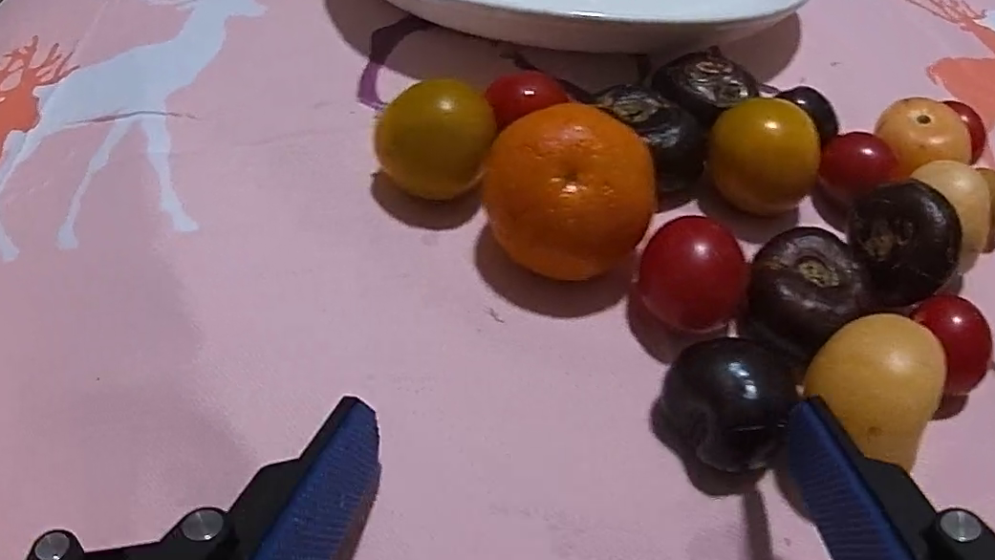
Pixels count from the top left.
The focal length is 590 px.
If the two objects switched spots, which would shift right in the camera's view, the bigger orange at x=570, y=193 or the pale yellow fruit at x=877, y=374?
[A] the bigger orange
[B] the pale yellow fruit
[A]
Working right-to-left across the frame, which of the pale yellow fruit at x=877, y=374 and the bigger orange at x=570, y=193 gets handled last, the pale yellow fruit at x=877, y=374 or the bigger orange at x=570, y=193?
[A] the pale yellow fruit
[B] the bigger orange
[B]
